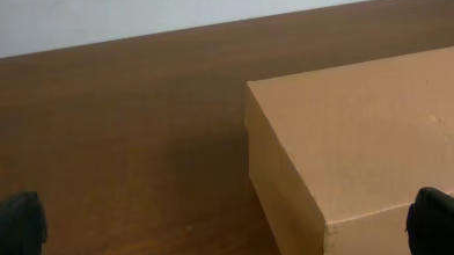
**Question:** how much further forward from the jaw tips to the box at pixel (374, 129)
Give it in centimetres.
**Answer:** 12.3 centimetres from the fingertips.

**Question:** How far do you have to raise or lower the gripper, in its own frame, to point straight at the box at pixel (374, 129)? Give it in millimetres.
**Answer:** The gripper should go 59 millimetres down.

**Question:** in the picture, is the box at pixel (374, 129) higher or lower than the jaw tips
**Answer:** In the picture, the box at pixel (374, 129) appears higher than the jaw tips.

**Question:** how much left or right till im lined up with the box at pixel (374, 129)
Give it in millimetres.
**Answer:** 88 millimetres right, approximately.

